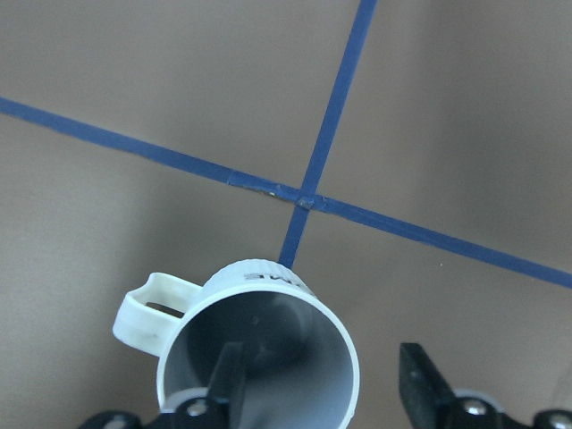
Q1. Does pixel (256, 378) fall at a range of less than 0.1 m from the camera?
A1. no

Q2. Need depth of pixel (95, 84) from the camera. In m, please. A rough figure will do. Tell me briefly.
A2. The camera is separated from pixel (95, 84) by 0.26 m.

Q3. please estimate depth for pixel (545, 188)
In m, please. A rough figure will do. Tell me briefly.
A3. Seen from the camera, pixel (545, 188) lies at a depth of 0.30 m.

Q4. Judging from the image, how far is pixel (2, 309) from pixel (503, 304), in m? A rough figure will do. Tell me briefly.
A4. A string stretched from pixel (2, 309) to pixel (503, 304) would measure 0.34 m.

